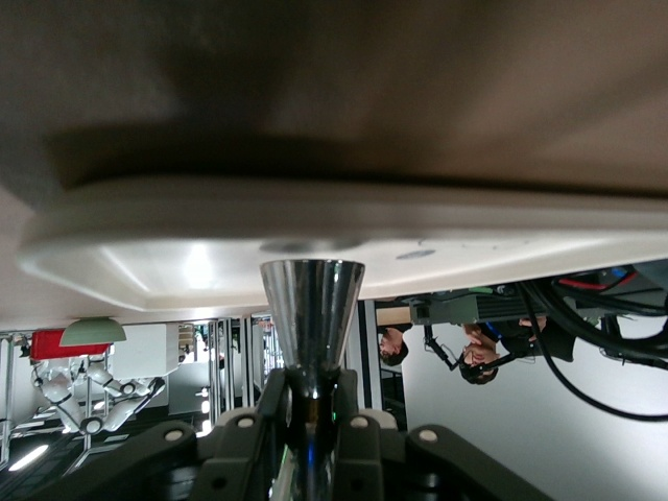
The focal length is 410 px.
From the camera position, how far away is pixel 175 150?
0.07 metres

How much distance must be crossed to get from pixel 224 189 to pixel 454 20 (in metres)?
0.04

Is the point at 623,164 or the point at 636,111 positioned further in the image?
the point at 623,164

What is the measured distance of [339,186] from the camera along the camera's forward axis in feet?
0.26

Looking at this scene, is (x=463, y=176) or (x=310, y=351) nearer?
(x=463, y=176)

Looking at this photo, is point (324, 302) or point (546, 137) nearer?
point (546, 137)

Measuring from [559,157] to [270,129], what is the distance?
0.06 meters

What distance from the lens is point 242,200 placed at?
0.231 feet

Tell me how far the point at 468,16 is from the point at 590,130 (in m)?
0.04

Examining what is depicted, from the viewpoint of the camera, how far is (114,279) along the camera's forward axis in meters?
0.17

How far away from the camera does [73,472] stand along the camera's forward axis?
0.310 ft

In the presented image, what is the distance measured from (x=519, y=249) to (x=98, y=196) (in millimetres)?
192

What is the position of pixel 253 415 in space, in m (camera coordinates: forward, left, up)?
(0.122, 0.025, -0.049)

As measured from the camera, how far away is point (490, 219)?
0.306ft

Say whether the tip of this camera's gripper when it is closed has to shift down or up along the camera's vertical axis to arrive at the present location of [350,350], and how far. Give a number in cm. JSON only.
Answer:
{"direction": "down", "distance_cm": 5.8}

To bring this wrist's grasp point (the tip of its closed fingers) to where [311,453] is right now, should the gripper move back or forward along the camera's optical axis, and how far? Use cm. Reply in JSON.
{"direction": "back", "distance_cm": 3.2}

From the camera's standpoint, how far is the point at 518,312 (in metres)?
0.46

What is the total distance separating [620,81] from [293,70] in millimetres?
47

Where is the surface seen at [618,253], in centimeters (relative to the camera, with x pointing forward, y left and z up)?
(17.3, -12.1, 0.1)

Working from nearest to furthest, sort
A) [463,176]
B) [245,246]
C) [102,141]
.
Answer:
1. [102,141]
2. [463,176]
3. [245,246]

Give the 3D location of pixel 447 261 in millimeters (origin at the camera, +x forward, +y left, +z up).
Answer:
(233, -63, -4)

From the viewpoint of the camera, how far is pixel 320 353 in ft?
0.45

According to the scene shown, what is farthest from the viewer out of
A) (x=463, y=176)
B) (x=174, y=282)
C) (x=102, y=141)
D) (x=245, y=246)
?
(x=174, y=282)

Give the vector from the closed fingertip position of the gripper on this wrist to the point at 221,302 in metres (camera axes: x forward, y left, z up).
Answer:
(0.176, 0.087, 0.022)

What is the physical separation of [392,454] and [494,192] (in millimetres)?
74

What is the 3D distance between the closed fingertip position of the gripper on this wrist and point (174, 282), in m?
0.10

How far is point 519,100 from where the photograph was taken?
61mm
